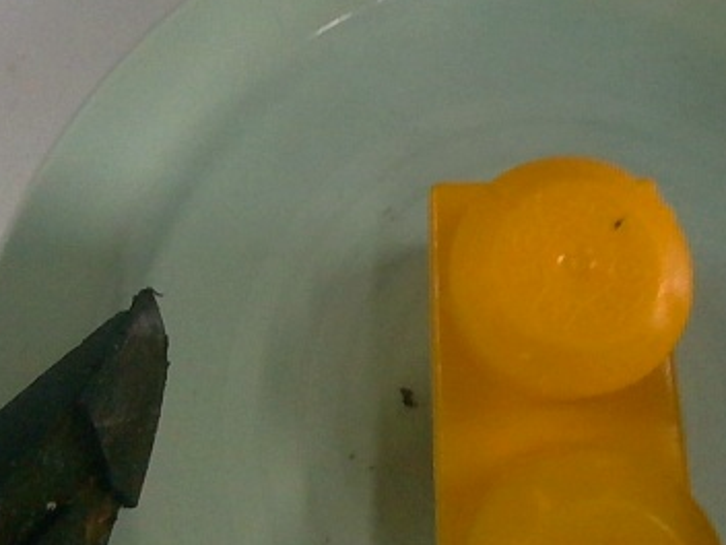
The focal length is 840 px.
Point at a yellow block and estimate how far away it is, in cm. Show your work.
Position in the image: (566, 407)
Edges: (433, 400), (677, 393)
Span in pixels = √((677 - 433)² + (400 - 393)²) = 244 px
Actual span ≈ 2.7 cm
Depth = focal length × actual span / span in pixels = 840 × 2.7 / 244 = 9.3 cm
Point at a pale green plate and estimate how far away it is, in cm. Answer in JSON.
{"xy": [269, 114], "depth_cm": 15.2}
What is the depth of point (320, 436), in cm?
13.7
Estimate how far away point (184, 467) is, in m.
0.13
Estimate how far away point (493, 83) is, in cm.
15.6
